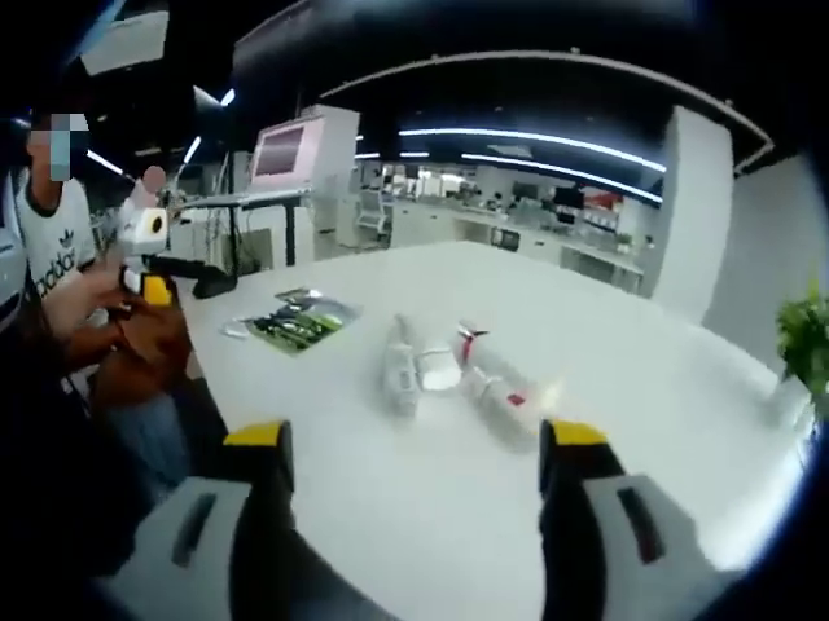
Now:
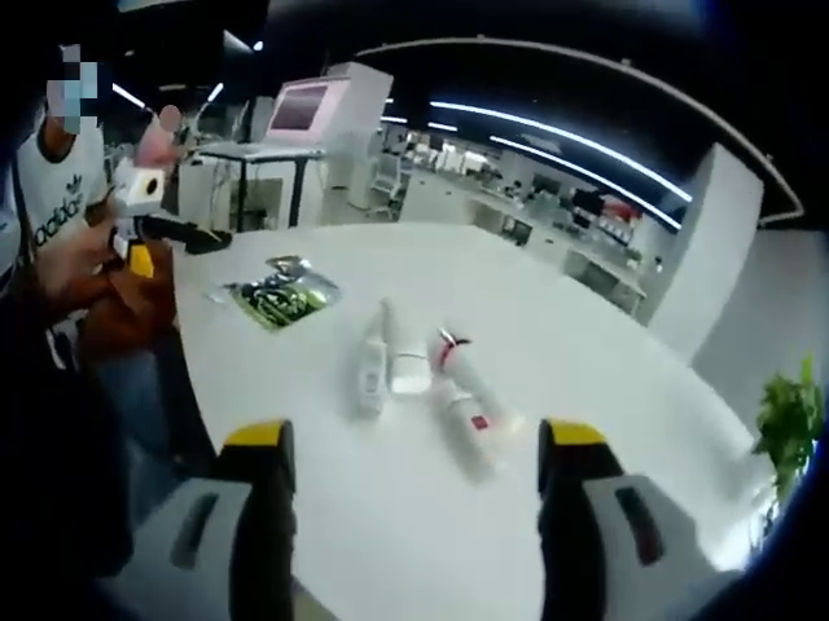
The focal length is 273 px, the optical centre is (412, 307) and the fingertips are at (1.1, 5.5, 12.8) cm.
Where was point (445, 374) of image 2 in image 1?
[470, 365]
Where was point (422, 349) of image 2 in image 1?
[446, 346]
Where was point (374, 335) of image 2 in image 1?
[397, 342]
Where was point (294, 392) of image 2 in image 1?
[326, 403]
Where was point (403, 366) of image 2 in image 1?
[431, 363]
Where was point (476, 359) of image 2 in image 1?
[496, 347]
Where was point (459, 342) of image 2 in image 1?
[477, 334]
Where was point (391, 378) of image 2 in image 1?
[422, 375]
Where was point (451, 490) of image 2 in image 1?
[495, 467]
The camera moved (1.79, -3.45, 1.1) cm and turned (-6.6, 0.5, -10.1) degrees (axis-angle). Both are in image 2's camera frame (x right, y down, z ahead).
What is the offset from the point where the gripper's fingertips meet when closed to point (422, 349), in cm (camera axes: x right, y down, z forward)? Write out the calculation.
Same point in image 1: (446, 346)
Lens distortion: small
Without the rotation = (446, 346) rotated by (6.6, -0.5, 10.1) degrees = (439, 319)
Shift in y = 319 − 349 = -30 px
Pixels from centre = 319 − 307 = 12 px
Depth = (focal length × move down − pixels from centre × move ahead) / shift = (273 × (-3.45) − 12 × 1.1) / (-30) = (-941.85 − 13.2) / (-30) = -955.05 / (-30) = 31.8 cm
Right of the camera = (x − centre x) × depth / focal length = (422 − 412) × 31.8 / 273 = 1.2 cm
Down from the camera = (y − centre y) × depth / focal length = (349 − 307) × 31.8 / 273 = 4.9 cm
From the fingertips = (right, down, depth) − fingertips = (1.2, 4.9, 31.8) − (1.1, 5.5, 12.8) = (0.1, -0.6, 19.0) cm
Is that point where the fingertips would close? no
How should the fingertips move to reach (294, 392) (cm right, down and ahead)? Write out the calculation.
Same point in image 1: (326, 403)
Lens distortion: too large to triangulate
Estimated depth ≈ 24.2 cm
Right of the camera ≈ -11.6 cm
Down from the camera ≈ 8.4 cm
From the fingertips = (right, down, depth) − fingertips = (-11.6, 8.4, 24.2) − (1.1, 5.5, 12.8) = (-12.7, 2.9, 11.4) cm
Is that point where the fingertips would close? no
